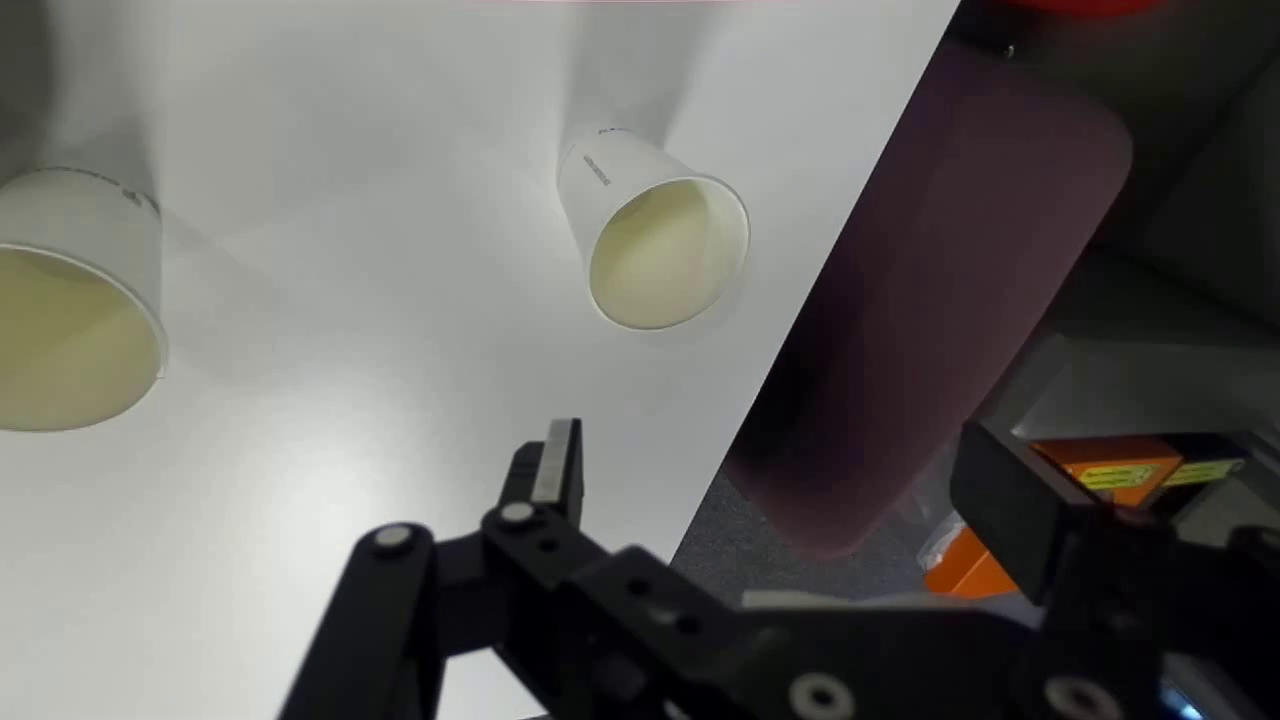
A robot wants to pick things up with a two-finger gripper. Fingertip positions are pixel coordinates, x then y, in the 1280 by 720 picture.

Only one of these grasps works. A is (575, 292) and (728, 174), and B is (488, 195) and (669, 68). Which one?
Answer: A

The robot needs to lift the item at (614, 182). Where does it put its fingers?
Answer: [[573, 291], [726, 169]]

